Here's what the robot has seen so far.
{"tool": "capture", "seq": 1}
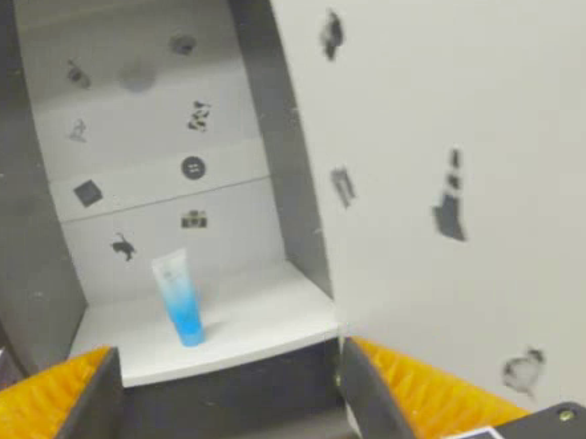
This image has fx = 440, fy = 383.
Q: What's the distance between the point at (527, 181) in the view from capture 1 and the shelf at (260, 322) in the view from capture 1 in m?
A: The real-world distance between the point at (527, 181) in the view from capture 1 and the shelf at (260, 322) in the view from capture 1 is approximately 0.407 m.
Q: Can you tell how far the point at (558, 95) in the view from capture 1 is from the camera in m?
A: Looking through the camera, the point at (558, 95) in the view from capture 1 is about 0.152 m away.
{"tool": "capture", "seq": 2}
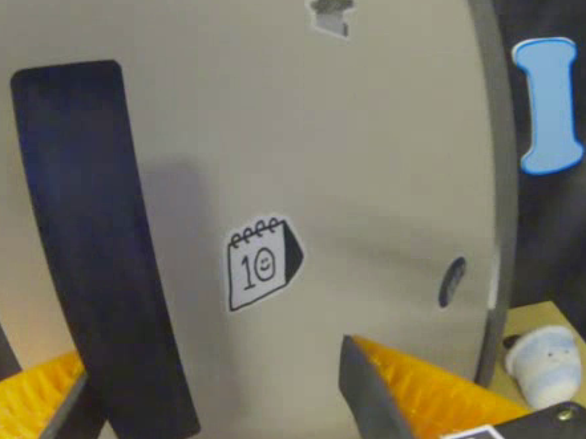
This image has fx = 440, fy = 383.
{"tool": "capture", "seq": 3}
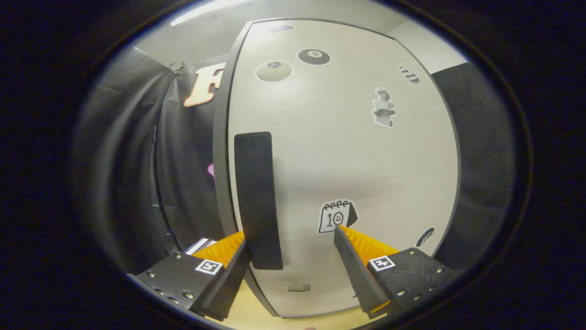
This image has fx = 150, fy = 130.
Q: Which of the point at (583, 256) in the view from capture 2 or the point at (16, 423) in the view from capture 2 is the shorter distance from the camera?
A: Comparing how far the point at (583, 256) in the view from capture 2 and the point at (16, 423) in the view from capture 2 are from the camera, the nearer is the point at (16, 423) in the view from capture 2.
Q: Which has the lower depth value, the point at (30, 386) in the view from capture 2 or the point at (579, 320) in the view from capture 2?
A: Of the point at (30, 386) in the view from capture 2 and the point at (579, 320) in the view from capture 2, the lower depth value goes to the point at (30, 386) in the view from capture 2.
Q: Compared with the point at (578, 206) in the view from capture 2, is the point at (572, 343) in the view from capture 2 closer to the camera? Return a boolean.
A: True
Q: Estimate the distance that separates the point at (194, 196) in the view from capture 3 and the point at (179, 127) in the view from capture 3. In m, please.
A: The direct distance between the point at (194, 196) in the view from capture 3 and the point at (179, 127) in the view from capture 3 works out to 0.405 m.
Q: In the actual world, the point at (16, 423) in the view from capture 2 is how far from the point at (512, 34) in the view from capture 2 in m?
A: The real-world distance between the point at (16, 423) in the view from capture 2 and the point at (512, 34) in the view from capture 2 is approximately 0.913 m.
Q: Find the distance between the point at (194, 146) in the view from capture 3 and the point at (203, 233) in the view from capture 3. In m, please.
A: A straight line from the point at (194, 146) in the view from capture 3 to the point at (203, 233) in the view from capture 3 would be 0.507 m long.
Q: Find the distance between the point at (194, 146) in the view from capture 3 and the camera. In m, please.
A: Seen from the camera, the point at (194, 146) in the view from capture 3 lies at a depth of 0.571 m.
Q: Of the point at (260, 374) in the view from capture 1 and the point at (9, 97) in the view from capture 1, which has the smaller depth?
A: Of the point at (9, 97) in the view from capture 1 and the point at (260, 374) in the view from capture 1, the one nearer the lens is the point at (9, 97) in the view from capture 1.
